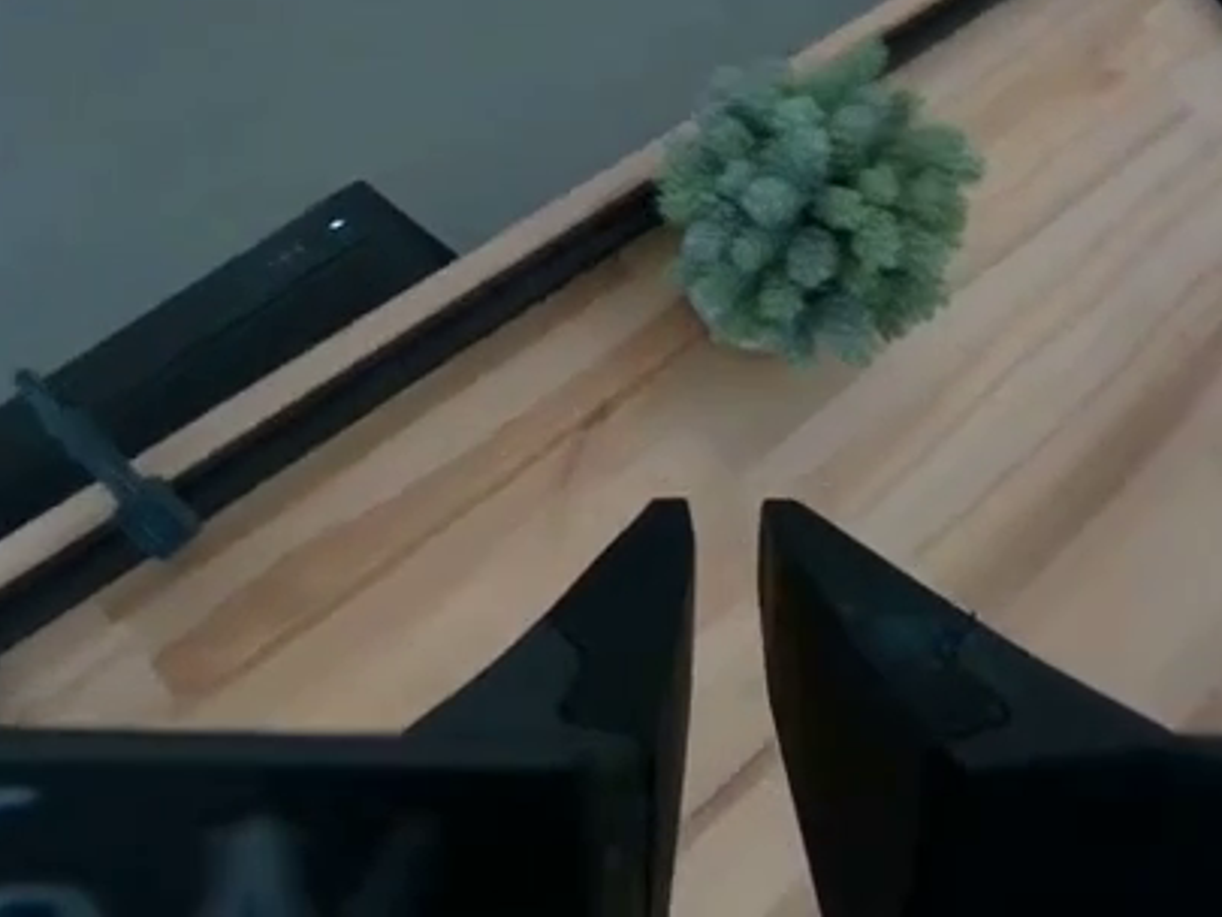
What's the camera depth reading for the green spiky plant ball, in inches? Digits only.

16

I'm curious how wide the green spiky plant ball is. Answer in inches. Digits only.

5

